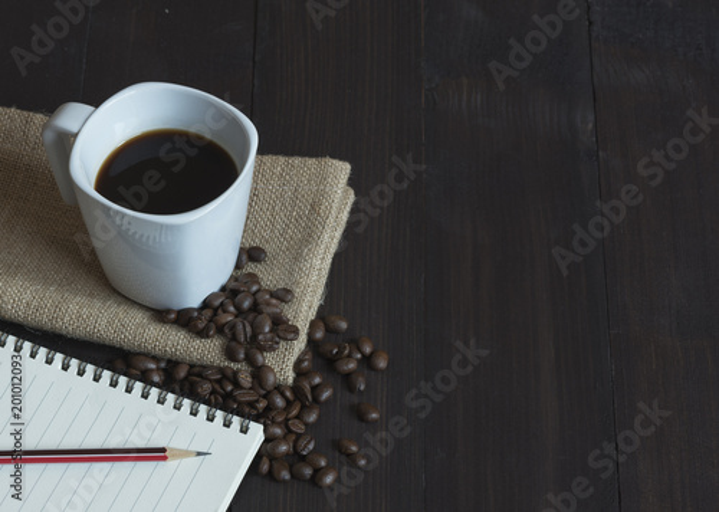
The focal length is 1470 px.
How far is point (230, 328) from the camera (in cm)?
71.1
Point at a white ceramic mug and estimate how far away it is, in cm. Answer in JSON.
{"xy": [156, 238], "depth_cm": 65.5}
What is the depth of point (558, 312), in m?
0.763
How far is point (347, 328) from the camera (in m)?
0.745
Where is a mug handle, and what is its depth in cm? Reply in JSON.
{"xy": [63, 143], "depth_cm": 66.5}
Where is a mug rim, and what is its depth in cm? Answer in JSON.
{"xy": [168, 216], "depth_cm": 64.5}
